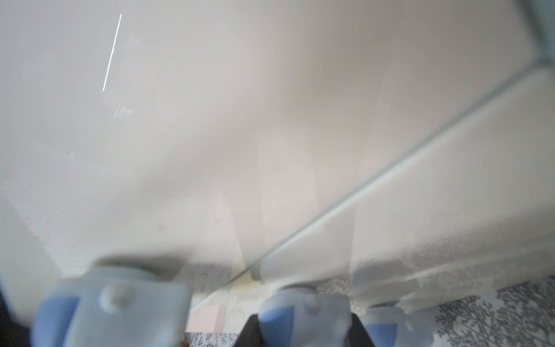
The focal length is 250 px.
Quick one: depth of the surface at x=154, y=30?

Approx. 35 mm.

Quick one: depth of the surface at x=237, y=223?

Approx. 55 mm.

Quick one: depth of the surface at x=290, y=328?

Approx. 74 mm.

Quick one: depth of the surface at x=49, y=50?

Approx. 39 mm.

